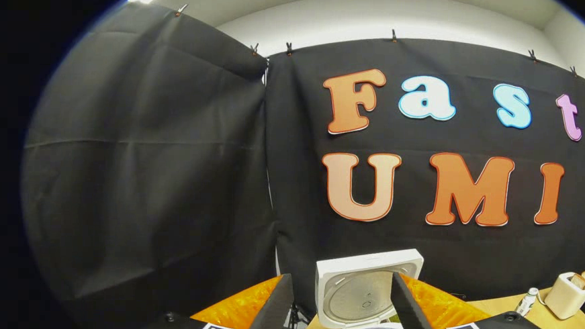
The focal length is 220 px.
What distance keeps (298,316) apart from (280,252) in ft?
1.620

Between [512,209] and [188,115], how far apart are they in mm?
1292

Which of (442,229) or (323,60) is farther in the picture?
(323,60)

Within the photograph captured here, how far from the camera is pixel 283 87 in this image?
1054mm

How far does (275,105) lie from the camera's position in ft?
3.480

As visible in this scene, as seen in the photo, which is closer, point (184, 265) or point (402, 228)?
point (184, 265)

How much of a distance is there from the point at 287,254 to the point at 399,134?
825mm

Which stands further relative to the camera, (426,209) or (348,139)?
(348,139)

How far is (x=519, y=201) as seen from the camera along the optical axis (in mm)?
478

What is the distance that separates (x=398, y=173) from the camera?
2.466ft

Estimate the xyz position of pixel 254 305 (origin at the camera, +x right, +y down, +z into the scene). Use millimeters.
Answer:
(-27, 88, 97)

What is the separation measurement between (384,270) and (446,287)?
589 millimetres

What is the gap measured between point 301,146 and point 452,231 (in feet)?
2.541

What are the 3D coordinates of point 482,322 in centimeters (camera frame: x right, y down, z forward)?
(7.6, 7.5, 3.7)

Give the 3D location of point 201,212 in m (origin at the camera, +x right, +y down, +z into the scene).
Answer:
(-0.322, 0.172, 0.679)

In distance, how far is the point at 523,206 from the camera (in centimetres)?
46.3

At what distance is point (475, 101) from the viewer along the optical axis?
613 millimetres

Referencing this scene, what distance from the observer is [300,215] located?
3.168ft

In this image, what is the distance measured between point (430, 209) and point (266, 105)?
95.6cm

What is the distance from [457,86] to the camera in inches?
25.79

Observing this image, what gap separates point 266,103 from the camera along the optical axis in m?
1.094
